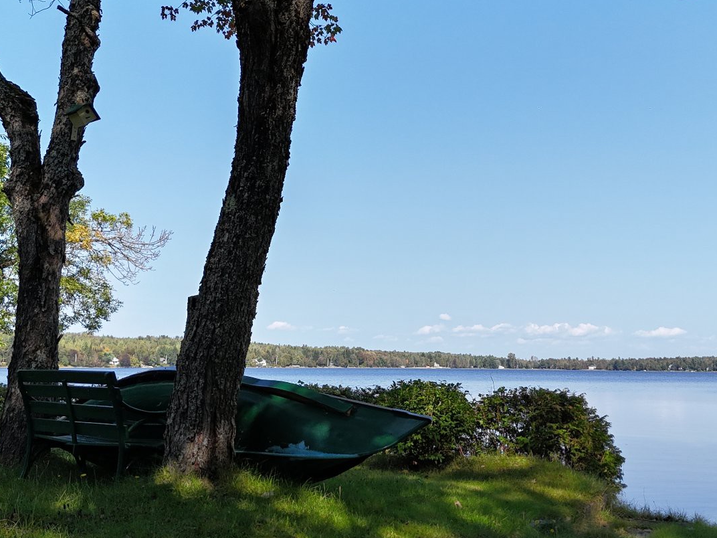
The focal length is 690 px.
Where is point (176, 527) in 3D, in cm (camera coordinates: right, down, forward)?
(-144, 207, 562)

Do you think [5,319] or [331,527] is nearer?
[331,527]

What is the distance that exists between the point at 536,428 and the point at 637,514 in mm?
2272

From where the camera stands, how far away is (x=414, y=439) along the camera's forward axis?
34.9 ft

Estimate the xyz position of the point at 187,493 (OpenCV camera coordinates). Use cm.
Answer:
(-151, 200, 624)

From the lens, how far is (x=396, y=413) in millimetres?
7420

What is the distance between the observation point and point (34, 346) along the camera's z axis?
26.7 ft

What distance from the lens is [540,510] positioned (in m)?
8.23

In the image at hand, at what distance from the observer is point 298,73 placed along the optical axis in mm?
7189

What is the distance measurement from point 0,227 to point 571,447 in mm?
20262

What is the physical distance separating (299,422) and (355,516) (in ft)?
4.60

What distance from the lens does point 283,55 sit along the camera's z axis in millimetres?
7019

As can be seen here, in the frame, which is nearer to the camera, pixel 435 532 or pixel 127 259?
pixel 435 532

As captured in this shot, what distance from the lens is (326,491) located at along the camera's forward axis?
7.13 m

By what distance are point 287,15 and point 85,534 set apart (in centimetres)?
504

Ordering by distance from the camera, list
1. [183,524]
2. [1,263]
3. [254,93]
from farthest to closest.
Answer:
[1,263], [254,93], [183,524]

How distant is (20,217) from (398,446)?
20.3 feet

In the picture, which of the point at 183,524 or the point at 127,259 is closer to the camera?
the point at 183,524

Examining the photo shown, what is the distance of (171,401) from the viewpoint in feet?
22.9

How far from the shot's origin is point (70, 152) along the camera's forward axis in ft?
28.1

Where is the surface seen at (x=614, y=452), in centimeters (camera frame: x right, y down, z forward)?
(422, 301, 1113)

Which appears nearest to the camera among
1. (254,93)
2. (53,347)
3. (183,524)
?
(183,524)

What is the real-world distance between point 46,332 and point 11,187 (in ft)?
5.84
